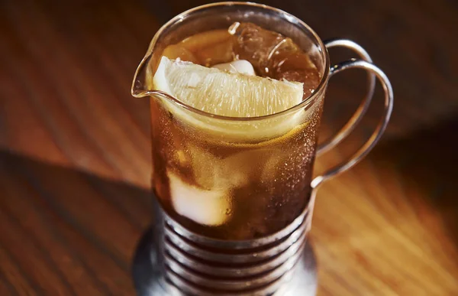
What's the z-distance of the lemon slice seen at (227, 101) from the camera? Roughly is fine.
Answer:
0.43 m
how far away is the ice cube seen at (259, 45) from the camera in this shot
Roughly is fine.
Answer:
0.48 m
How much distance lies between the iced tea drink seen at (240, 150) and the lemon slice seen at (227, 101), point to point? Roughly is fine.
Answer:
0.02 m
